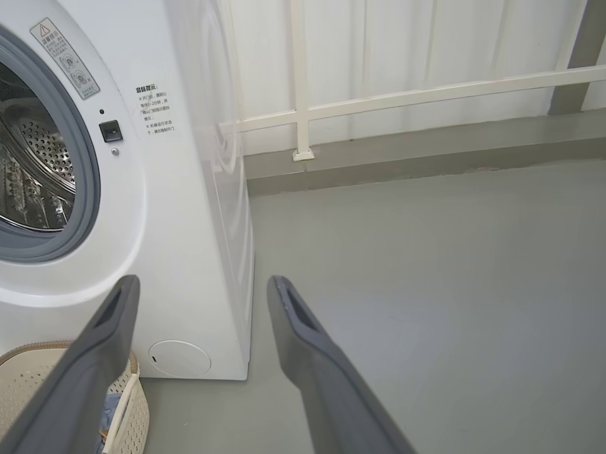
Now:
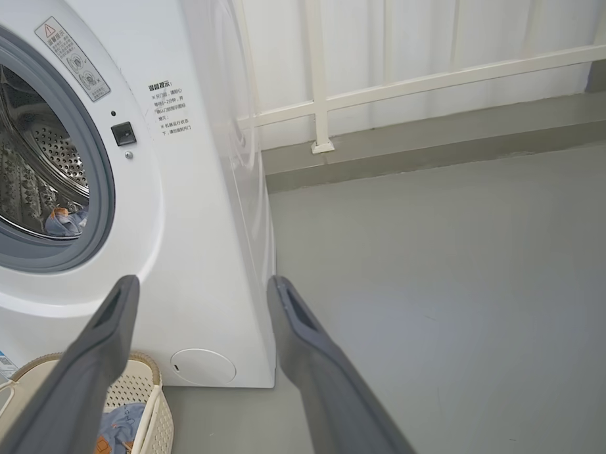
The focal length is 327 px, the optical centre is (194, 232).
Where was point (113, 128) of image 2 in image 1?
[101, 125]
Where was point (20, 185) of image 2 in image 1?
[5, 177]
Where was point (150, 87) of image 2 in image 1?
[137, 89]
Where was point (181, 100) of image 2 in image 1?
[166, 103]
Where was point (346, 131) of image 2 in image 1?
[325, 140]
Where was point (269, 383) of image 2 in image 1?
[242, 375]
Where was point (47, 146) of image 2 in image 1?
[34, 140]
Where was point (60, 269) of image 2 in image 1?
[42, 260]
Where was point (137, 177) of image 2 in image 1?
[122, 174]
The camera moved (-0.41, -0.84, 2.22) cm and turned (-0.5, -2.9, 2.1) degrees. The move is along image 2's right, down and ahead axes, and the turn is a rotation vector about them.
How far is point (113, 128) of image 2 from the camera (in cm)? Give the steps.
Match in image 1: (101, 125)
Lens distortion: small
Corrected for the turn = (101, 125) rotated by (0.5, 2.9, -2.1) degrees = (115, 126)
Disparity in x = 115 − 113 = 2 px, too small to triangulate
Estimated depth ≈ 32.3 cm
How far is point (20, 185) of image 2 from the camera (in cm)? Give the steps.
Match in image 1: (5, 177)
Lens distortion: small
Corrected for the turn = (5, 177) rotated by (0.5, 2.9, -2.1) degrees = (24, 182)
Disparity in x = 24 − 20 = 4 px, too small to triangulate
Estimated depth ≈ 54.2 cm
